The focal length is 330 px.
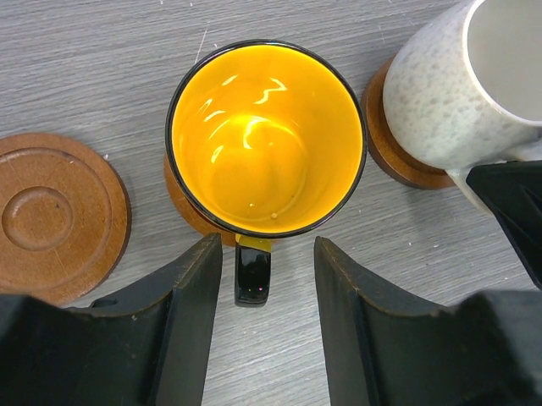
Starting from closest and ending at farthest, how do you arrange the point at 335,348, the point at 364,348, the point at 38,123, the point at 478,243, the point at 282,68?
the point at 364,348 → the point at 335,348 → the point at 282,68 → the point at 38,123 → the point at 478,243

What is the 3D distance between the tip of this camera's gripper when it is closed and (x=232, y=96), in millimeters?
79

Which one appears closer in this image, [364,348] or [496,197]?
[364,348]

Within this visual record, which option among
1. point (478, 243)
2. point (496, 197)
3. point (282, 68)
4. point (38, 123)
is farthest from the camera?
point (478, 243)

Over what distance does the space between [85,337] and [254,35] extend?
0.24 m

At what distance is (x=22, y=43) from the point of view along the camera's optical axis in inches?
8.64

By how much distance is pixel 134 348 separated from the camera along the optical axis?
0.184 ft

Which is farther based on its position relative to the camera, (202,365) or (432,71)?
(432,71)

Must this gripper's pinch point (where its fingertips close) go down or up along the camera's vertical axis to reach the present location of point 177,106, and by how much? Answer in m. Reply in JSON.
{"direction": "up", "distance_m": 0.058}

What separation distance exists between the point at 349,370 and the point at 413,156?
17.4 cm

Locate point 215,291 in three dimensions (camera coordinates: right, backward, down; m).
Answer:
(-0.023, -0.136, 0.036)

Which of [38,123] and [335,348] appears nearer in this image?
[335,348]

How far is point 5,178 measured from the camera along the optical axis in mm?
203

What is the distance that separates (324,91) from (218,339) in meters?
0.17

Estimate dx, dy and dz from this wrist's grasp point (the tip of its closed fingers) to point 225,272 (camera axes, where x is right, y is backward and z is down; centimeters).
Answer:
(-2.9, -7.7, 3.0)

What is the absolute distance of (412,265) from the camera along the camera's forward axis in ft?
0.81

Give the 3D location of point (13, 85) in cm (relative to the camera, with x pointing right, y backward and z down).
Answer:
(-17.0, -21.6, -7.8)

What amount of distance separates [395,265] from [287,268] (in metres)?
0.08

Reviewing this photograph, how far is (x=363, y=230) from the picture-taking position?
0.24 m

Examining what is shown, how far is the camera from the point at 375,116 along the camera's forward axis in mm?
240

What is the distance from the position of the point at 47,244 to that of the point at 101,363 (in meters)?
0.19

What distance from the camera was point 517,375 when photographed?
32 mm

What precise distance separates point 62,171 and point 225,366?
165 millimetres

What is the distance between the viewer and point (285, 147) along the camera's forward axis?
21.0 cm

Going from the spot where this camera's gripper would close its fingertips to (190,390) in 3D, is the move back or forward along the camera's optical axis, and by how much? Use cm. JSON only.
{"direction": "back", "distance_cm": 5.4}

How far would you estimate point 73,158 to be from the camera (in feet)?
0.69

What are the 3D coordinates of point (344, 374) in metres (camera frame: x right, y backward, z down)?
(0.019, -0.088, 0.045)
